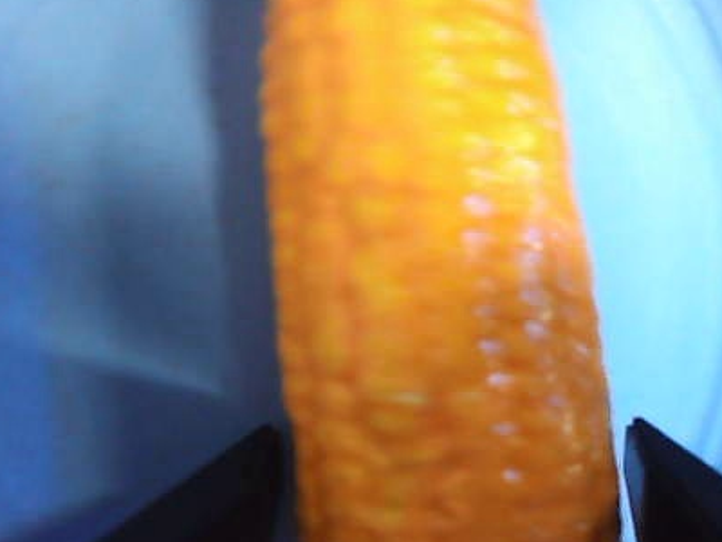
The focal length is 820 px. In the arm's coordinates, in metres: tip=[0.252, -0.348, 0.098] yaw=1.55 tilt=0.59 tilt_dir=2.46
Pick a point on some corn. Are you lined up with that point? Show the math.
Corn: pixel (439, 324)
Going straight down, the gripper lands at: (462, 445)
Gap right in the image ≈ -0.012 m
Gap up in the image ≈ 0.018 m
Image right, in the arm's axes = (cos(yaw), sin(yaw)) = (cos(1.55), sin(1.55)) = (0.021, 1.000)
Image up, in the arm's axes = (-sin(yaw), cos(yaw)) = (-1.000, 0.021)
Move = gap right * image right + gap up * image up = -0.012 * (0.021, 1.000) + 0.018 * (-1.000, 0.021) = (-0.018, -0.012) m
Goal = tip + move = (0.252, -0.348) + (-0.018, -0.012) = (0.234, -0.360) m
Length of the move = sqrt((-0.018)^2 + (-0.012)^2) = 0.022 m
Lined up (within 0.02 m)? 0.022 >= 0.02, so no
